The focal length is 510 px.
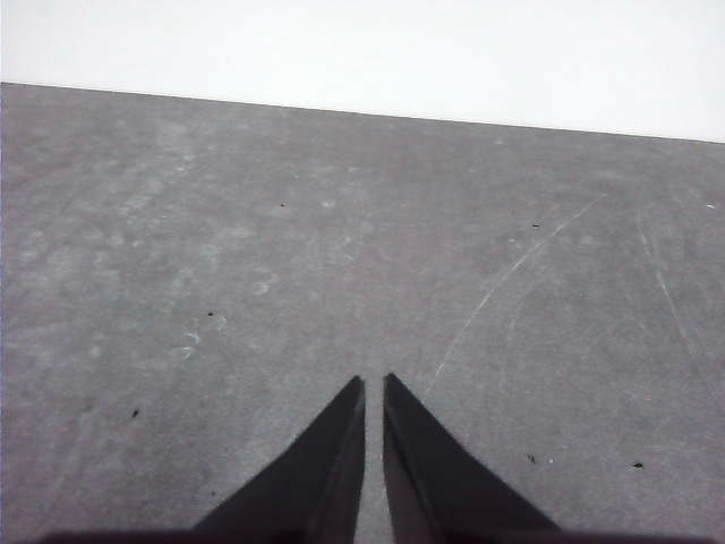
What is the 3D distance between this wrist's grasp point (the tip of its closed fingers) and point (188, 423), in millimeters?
163

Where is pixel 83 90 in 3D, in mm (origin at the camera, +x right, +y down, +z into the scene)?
(-379, -238, 675)

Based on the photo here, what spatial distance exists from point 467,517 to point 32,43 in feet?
2.601

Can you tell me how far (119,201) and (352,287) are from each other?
0.224 meters

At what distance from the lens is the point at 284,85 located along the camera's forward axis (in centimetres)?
66.1

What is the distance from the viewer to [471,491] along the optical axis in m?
0.074

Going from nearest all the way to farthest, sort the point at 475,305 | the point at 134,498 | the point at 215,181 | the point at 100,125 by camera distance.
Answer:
1. the point at 134,498
2. the point at 475,305
3. the point at 215,181
4. the point at 100,125

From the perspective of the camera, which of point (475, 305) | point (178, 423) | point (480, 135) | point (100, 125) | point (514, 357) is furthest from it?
point (480, 135)

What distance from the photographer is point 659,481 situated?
245mm

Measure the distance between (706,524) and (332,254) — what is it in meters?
0.273

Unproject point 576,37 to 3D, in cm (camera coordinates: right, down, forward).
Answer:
(24.3, -27.7, 61.1)

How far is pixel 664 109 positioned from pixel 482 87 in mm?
234

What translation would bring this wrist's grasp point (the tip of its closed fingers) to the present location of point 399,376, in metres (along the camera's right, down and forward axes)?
(0.015, 0.031, 0.165)

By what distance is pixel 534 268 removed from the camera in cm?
39.5

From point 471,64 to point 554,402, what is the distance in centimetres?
48.4

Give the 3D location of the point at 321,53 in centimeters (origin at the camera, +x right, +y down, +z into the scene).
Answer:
(-6.3, -26.9, 63.7)

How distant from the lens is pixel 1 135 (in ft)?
1.737

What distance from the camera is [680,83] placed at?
63.4cm

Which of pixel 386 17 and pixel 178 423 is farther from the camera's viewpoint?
pixel 386 17

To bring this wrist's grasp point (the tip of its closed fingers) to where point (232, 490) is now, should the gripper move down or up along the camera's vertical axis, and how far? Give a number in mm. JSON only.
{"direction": "down", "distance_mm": 66}

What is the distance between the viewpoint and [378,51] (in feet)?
2.073

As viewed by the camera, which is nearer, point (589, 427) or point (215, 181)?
point (589, 427)

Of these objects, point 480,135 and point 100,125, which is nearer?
point 100,125

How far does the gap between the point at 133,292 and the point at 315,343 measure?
0.127 metres

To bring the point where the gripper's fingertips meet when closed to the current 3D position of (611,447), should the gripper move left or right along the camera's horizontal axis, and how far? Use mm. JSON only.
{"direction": "right", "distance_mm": 120}

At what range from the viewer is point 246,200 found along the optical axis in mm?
453

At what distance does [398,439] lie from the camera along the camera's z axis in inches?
3.67
